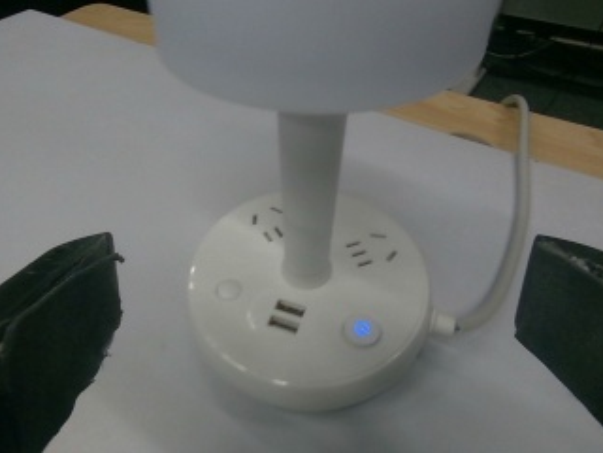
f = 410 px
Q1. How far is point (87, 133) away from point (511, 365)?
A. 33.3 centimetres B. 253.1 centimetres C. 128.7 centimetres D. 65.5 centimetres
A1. A

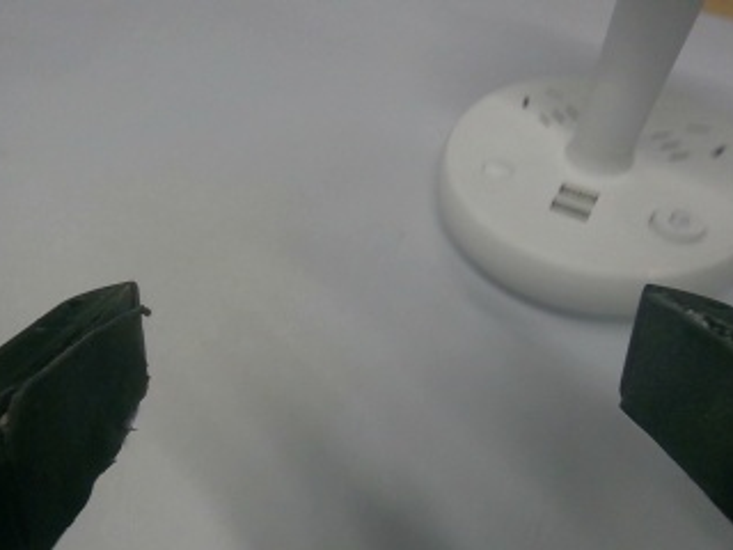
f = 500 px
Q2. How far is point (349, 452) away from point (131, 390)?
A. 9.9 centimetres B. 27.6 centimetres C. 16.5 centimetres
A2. A

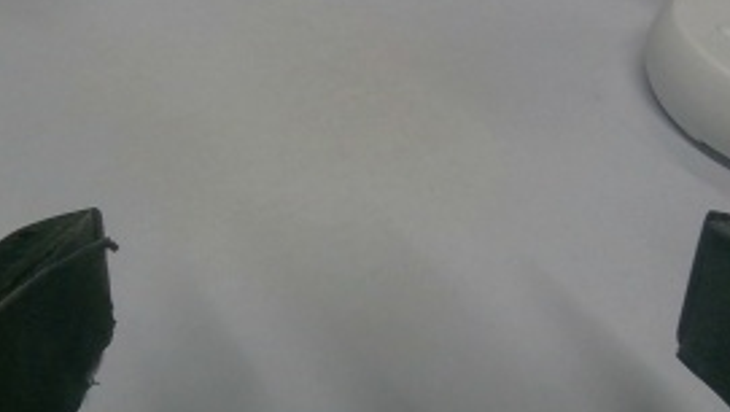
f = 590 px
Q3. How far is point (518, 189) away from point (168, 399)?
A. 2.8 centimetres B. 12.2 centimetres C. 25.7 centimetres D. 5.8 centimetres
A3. B

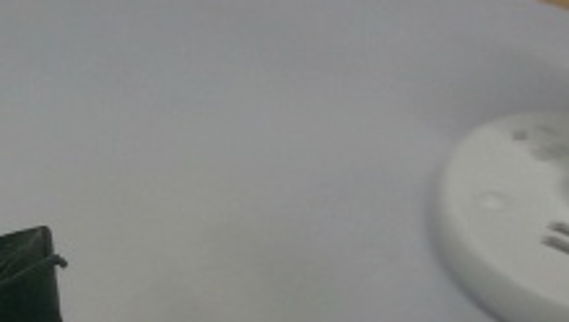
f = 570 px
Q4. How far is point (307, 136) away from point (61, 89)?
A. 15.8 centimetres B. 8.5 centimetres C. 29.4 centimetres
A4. A

